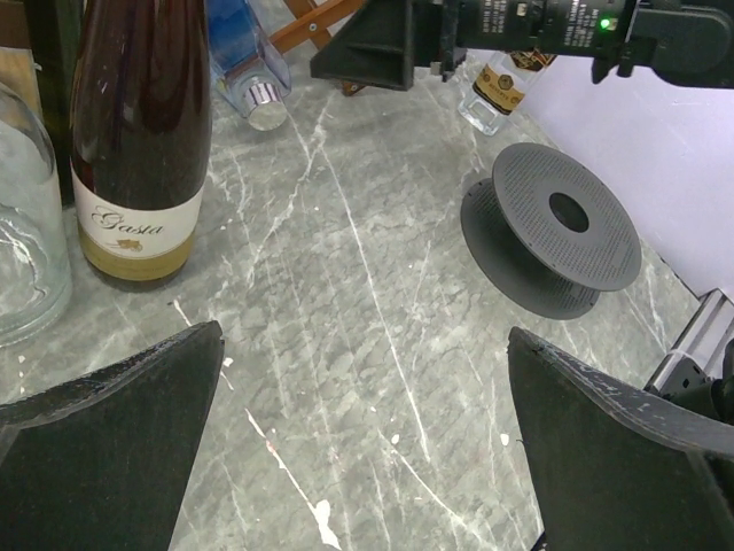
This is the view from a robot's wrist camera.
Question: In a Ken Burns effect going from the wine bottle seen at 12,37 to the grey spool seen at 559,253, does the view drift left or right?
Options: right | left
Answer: right

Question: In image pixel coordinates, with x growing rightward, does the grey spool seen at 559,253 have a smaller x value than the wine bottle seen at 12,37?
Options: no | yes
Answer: no

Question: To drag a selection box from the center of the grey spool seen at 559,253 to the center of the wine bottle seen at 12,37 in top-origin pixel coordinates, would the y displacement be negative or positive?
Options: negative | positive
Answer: negative

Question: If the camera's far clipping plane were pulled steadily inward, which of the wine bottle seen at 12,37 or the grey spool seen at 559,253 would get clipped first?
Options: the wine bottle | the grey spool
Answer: the grey spool

